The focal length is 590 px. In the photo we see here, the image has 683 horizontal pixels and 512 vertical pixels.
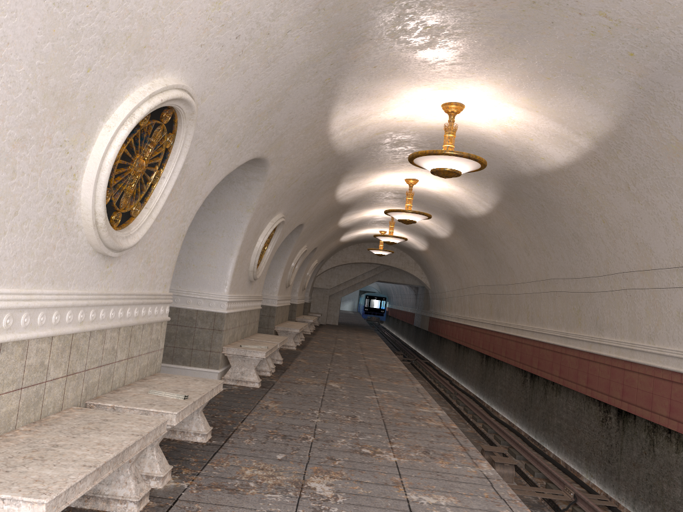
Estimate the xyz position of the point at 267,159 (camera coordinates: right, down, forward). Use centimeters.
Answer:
(-86, -112, 686)

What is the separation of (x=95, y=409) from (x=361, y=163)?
747 cm

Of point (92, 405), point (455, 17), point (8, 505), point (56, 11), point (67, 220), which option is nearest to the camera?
point (8, 505)

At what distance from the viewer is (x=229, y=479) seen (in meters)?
4.20

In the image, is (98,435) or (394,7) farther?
(394,7)

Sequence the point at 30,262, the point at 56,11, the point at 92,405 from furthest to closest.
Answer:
the point at 92,405 > the point at 30,262 > the point at 56,11

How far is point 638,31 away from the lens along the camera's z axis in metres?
4.87

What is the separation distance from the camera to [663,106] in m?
5.55

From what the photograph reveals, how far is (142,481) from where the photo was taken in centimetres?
357

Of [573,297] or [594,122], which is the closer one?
[594,122]

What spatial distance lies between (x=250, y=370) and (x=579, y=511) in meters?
4.63

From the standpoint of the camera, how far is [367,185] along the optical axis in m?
12.7

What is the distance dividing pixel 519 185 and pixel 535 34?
4.64 meters

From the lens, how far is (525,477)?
365 inches

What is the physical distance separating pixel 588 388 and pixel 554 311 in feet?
6.80

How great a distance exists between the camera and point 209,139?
491 cm

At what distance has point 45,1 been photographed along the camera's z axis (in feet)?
7.84

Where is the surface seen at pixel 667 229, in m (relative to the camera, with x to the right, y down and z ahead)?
(3.76, -0.31, 6.80)

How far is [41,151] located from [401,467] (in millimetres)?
3732

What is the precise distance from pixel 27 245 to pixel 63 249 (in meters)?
0.38

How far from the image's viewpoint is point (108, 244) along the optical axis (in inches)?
146

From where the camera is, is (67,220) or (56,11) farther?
(67,220)

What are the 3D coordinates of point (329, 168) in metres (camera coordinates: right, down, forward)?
(-0.20, -1.43, 9.67)
